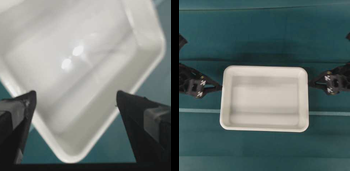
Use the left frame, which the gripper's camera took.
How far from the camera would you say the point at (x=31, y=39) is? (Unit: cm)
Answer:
30.7
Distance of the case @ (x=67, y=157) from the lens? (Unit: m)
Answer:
0.301
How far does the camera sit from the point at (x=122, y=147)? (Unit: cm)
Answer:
43.5
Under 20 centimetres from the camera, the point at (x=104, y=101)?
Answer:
Nope.
